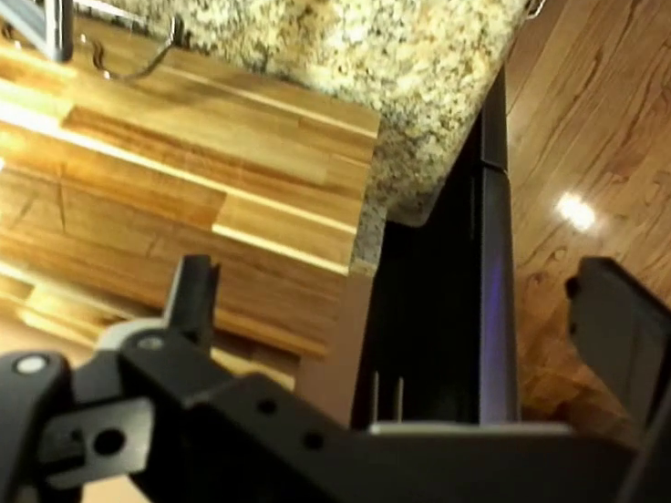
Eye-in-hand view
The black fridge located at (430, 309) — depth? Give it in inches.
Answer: 31.1
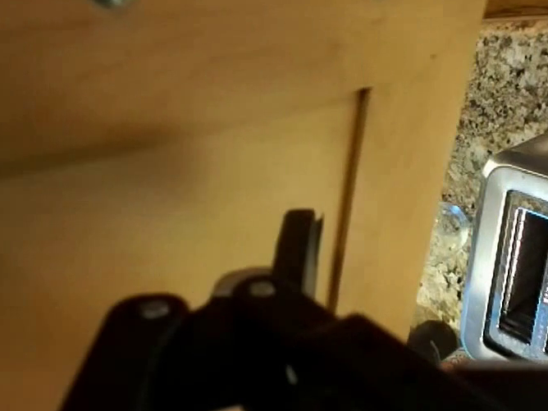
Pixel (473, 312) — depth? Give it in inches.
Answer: 25.4
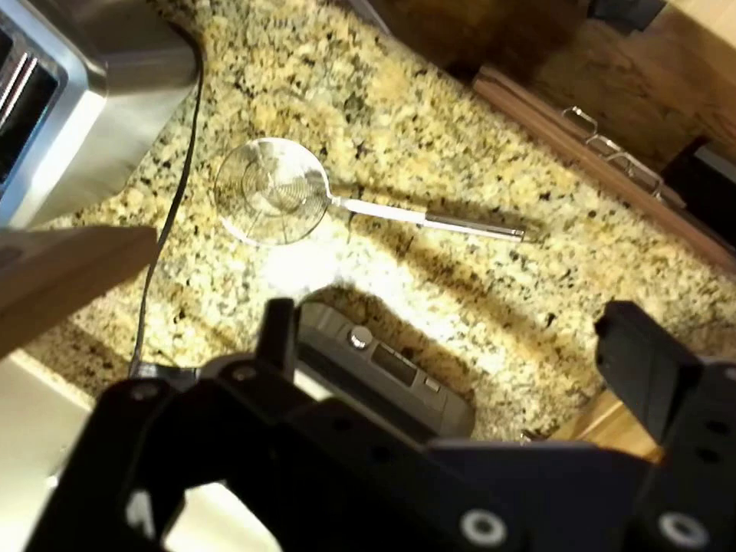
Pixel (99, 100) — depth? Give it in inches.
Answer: 20.8
